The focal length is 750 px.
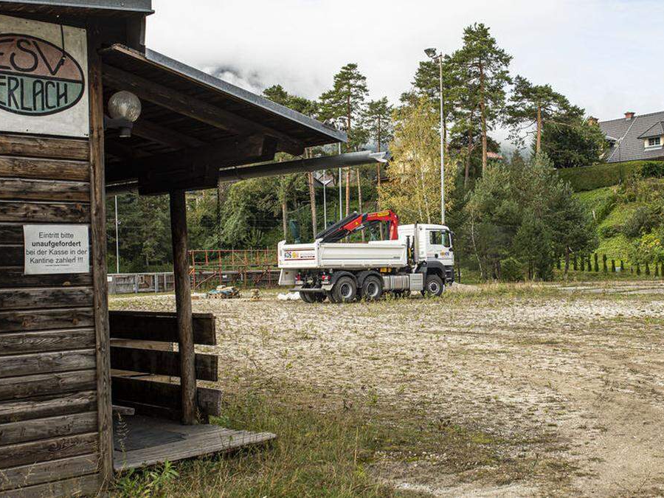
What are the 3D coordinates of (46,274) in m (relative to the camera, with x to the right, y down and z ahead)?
(-1.92, 0.17, 5.11)

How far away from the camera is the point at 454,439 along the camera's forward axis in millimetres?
6804

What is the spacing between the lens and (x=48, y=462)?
16.4ft

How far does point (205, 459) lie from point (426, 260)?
75.7 ft

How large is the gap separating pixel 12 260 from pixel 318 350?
851cm

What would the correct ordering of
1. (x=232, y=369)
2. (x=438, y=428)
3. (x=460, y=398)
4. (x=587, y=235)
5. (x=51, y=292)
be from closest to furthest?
1. (x=51, y=292)
2. (x=438, y=428)
3. (x=460, y=398)
4. (x=232, y=369)
5. (x=587, y=235)

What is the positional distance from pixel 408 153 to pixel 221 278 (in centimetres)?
1317

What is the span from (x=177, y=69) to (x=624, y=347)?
966cm

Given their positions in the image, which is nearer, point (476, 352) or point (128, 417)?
point (128, 417)

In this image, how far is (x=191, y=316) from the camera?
275 inches

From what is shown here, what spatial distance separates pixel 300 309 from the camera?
23.5 meters

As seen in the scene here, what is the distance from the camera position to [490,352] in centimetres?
1243

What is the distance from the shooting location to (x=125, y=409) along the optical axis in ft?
22.7

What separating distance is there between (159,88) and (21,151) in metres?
1.32

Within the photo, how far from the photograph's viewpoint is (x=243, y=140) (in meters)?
6.78

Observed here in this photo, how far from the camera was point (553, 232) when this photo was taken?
119 feet

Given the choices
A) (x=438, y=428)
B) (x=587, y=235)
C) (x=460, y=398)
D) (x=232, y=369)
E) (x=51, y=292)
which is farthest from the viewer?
(x=587, y=235)

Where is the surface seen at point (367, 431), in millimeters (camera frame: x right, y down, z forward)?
(328, 1698, 6957)

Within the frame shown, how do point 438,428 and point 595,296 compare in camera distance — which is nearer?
point 438,428

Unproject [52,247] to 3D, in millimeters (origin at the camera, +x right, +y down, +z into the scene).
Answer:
(-1888, -10, 5128)

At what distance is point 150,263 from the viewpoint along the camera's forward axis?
5846 cm

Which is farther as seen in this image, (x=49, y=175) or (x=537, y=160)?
(x=537, y=160)

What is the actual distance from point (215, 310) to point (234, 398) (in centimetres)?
1604
